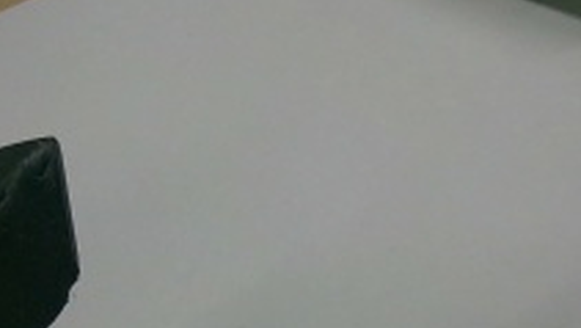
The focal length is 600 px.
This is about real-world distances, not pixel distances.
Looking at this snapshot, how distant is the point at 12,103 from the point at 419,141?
0.674 feet

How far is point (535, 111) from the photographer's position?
0.219 meters

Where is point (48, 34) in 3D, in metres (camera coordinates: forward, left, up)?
(0.361, 0.143, 0.076)

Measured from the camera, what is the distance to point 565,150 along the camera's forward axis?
7.88 inches

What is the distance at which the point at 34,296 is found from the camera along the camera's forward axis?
0.082 meters

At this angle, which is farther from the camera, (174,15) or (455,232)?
(174,15)

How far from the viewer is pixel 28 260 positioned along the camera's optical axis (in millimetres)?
81

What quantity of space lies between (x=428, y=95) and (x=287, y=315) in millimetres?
114

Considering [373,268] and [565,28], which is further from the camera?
[565,28]

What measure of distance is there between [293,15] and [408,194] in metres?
0.153

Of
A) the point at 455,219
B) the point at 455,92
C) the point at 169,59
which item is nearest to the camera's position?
the point at 455,219

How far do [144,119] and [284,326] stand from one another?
0.134 metres

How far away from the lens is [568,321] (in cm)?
15.1

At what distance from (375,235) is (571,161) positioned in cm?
7.1

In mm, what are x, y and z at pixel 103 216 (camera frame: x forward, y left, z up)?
(221, 69, -19)

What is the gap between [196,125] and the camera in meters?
0.256

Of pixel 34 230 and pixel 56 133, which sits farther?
pixel 56 133

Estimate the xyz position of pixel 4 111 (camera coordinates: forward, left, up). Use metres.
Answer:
(0.298, 0.140, 0.025)

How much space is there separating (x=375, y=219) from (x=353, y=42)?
0.385 ft

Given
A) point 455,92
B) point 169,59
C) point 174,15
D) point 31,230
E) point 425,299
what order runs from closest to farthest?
point 31,230 < point 425,299 < point 455,92 < point 169,59 < point 174,15

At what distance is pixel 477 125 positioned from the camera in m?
0.220

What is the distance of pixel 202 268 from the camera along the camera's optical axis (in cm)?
19.1

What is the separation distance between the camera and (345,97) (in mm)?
250
